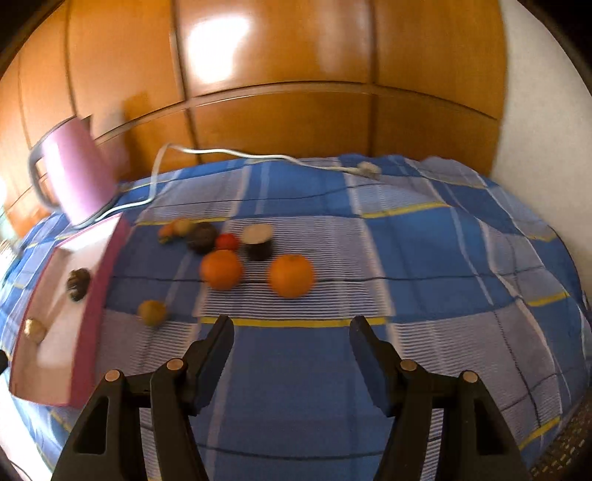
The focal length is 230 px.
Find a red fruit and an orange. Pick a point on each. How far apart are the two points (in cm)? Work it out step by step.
Red fruit: pixel (226, 241), depth ~ 23.3 cm
Orange: pixel (291, 274), depth ~ 18.2 cm
Difference in the image plane ~ 7.4 cm
Depth difference = 23.3 - 18.2 = 5.1 cm
Distance = sqrt(difference in the image plane**2 + depth difference**2) = sqrt(7.4**2 + 5.1**2) = 9.0 cm
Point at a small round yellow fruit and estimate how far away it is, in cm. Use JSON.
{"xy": [151, 311], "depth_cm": 16.7}
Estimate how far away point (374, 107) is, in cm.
36.1
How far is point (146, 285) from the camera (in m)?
0.215
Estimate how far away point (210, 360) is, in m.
0.078
